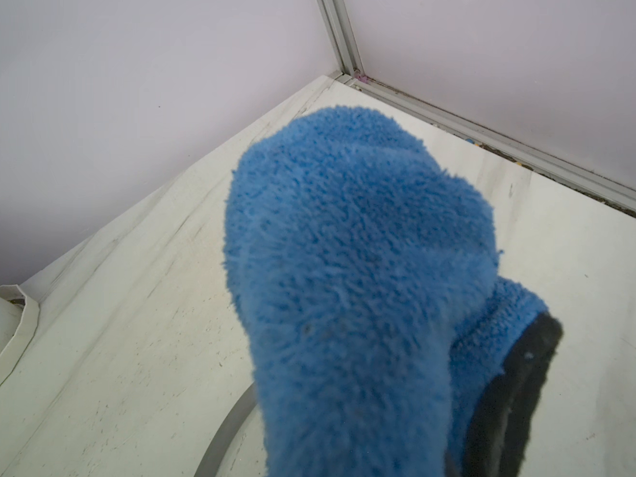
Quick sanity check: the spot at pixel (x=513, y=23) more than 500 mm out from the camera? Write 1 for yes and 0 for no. 0
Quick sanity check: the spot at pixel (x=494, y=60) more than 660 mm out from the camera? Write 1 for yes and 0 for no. 0
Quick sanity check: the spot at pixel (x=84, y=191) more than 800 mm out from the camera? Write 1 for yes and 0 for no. 0
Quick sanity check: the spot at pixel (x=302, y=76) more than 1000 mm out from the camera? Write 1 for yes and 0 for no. 0
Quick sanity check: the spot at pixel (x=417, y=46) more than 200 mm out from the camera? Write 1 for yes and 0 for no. 1
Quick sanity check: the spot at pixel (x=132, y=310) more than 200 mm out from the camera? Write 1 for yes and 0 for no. 1
